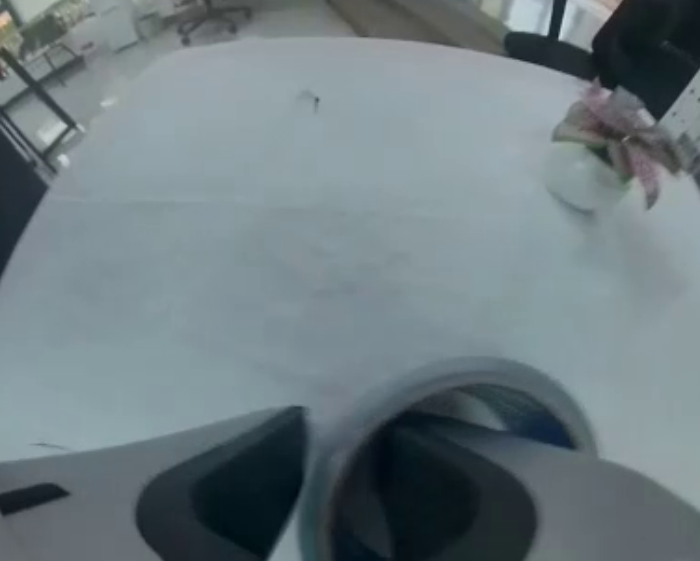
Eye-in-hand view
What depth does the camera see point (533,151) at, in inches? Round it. 7 inches.
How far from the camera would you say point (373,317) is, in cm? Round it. 14 centimetres.
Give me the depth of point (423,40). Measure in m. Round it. 1.33 metres.
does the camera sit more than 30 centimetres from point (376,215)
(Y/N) N.
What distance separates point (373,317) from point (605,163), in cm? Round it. 16 centimetres.
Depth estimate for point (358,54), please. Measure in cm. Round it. 23 centimetres.
